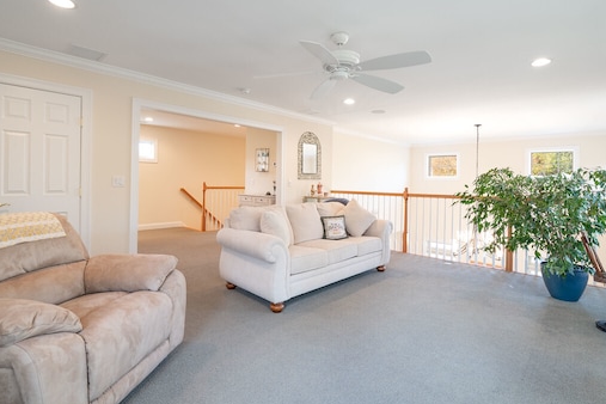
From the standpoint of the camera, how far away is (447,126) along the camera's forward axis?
6980 millimetres

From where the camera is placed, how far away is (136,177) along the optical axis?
3936mm

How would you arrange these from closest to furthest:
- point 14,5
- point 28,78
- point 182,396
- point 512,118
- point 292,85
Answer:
point 182,396 → point 14,5 → point 28,78 → point 292,85 → point 512,118

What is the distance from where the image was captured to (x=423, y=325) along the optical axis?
2.73 m

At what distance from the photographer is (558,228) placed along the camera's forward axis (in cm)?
313

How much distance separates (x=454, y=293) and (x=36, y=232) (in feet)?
12.6

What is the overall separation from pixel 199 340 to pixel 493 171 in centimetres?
343

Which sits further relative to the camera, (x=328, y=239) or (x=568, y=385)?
(x=328, y=239)

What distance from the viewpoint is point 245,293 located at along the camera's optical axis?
3467 mm

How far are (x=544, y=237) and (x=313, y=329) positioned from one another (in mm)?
2568

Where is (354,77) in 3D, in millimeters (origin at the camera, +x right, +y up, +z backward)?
(484, 1183, -2880)

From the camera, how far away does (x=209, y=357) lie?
7.25ft

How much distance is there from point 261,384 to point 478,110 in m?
5.55

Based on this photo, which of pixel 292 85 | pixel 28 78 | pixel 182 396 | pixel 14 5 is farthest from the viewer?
pixel 292 85

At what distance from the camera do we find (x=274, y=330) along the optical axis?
262 centimetres

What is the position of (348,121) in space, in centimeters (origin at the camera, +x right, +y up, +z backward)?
(98, 177, -667)

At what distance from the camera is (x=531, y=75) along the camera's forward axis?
12.0 feet

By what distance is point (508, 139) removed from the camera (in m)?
8.25

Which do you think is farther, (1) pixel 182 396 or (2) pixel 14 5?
(2) pixel 14 5

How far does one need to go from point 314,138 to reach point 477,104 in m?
2.98

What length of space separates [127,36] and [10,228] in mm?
1919

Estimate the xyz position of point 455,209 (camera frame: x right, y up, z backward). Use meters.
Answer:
(4.06, -0.18, -8.31)

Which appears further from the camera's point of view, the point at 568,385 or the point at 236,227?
the point at 236,227
